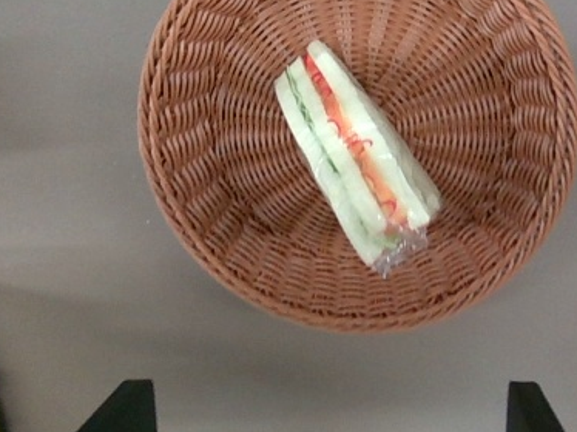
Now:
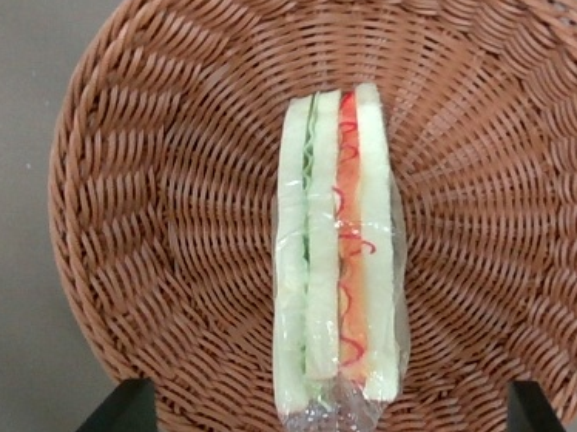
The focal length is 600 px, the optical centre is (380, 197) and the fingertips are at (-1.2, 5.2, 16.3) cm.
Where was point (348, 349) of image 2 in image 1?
[386, 208]
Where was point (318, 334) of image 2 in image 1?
[364, 208]
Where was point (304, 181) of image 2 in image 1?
[309, 126]
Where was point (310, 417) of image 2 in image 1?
[388, 259]
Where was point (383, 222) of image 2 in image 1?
[367, 122]
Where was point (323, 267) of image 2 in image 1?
[347, 170]
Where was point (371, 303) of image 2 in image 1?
[385, 174]
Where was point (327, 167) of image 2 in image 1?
[318, 109]
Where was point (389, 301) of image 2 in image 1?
[395, 166]
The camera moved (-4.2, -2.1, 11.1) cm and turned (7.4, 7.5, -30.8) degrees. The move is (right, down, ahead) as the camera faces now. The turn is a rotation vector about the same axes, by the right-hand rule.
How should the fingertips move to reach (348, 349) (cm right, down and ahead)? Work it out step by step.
Match in image 1: (386, 208)
Lens distortion: small
With the camera's turn undone = (386, 208) rotated by (-7.4, -7.5, 30.8) degrees = (283, 264)
Shift in y = 264 - 349 = -85 px
Pixels from centre = 264 - 197 = 67 px
Depth = (focal length × move down - pixels from centre × move ahead) / shift = (600 × (-2.1) - 67 × 11.1) / (-85) = (-1260 - 743.7) / (-85) = -2003.7 / (-85) = 23.6 cm
Right of the camera = (x - centre x) × depth / focal length = (348 - 380) × 23.6 / 600 = -1.3 cm
Down from the camera = (y - centre y) × depth / focal length = (349 - 197) × 23.6 / 600 = 6.0 cm
Offset = (right, down, depth) - fingertips = (-1.3, 6.0, 23.6) - (-1.2, 5.2, 16.3) = (-0.1, 0.8, 7.3) cm
Between the fingers? no
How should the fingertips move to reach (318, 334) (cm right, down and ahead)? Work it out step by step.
Match in image 1: (364, 208)
Lens distortion: small
With the camera's turn undone = (364, 208) rotated by (-7.4, -7.5, 30.8) degrees = (264, 252)
Shift in y = 252 - 334 = -82 px
Pixels from centre = 252 - 197 = 55 px
Depth = (focal length × move down - pixels from centre × move ahead) / shift = (600 × (-2.1) - 55 × 11.1) / (-82) = (-1260 - 610.5) / (-82) = -1870.5 / (-82) = 22.8 cm
Right of the camera = (x - centre x) × depth / focal length = (318 - 380) × 22.8 / 600 = -2.4 cm
Down from the camera = (y - centre y) × depth / focal length = (334 - 197) × 22.8 / 600 = 5.2 cm
Offset = (right, down, depth) - fingertips = (-2.4, 5.2, 22.8) - (-1.2, 5.2, 16.3) = (-1.2, 0.0, 6.5) cm
Between the fingers? no
